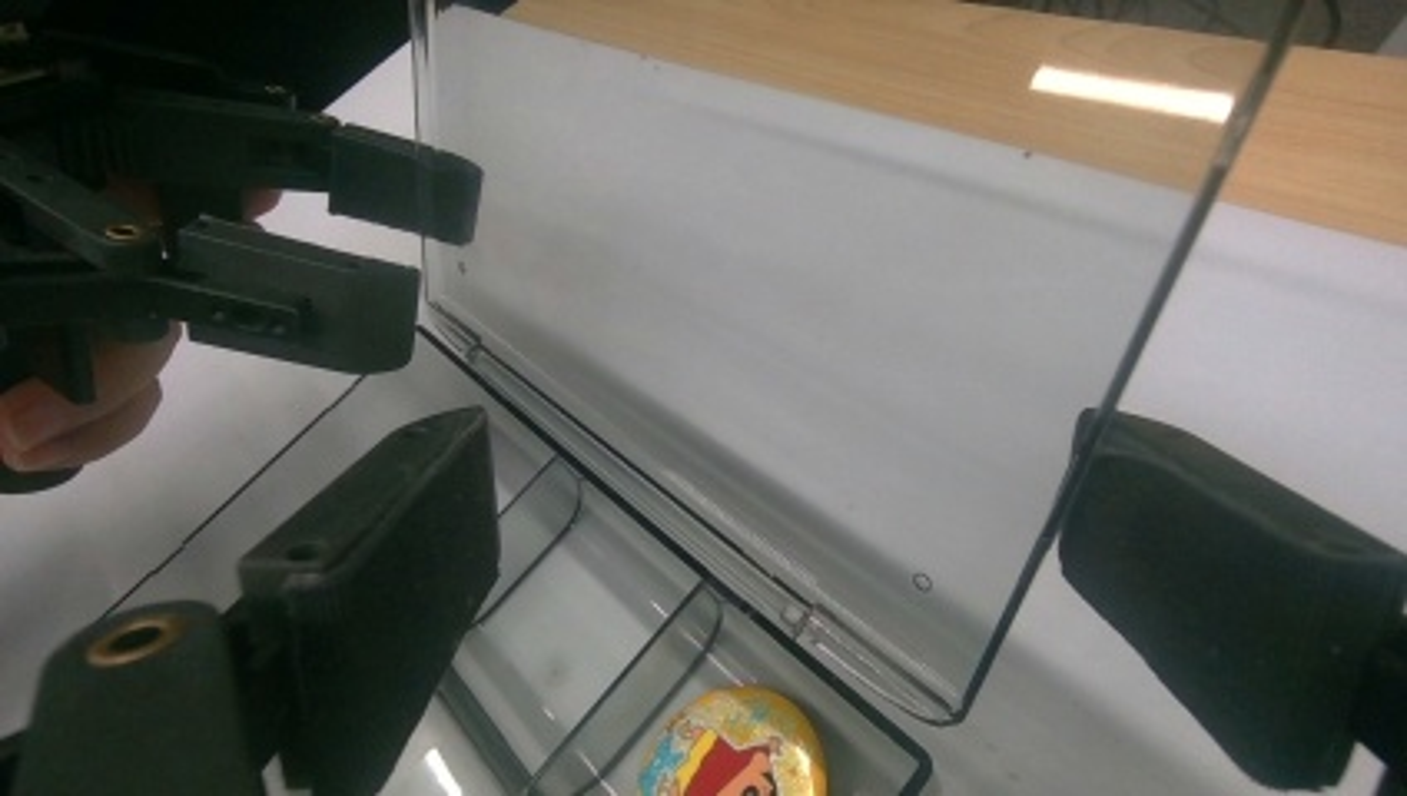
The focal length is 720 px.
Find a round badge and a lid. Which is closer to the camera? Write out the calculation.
Round badge: pixel (741, 744), depth ~ 15.3 cm
Lid: pixel (808, 280), depth ~ 23.8 cm
Depths: 15.3 < 23.8
Closer to the camera: round badge
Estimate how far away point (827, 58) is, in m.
0.336
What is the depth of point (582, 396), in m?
0.240
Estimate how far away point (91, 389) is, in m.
0.155
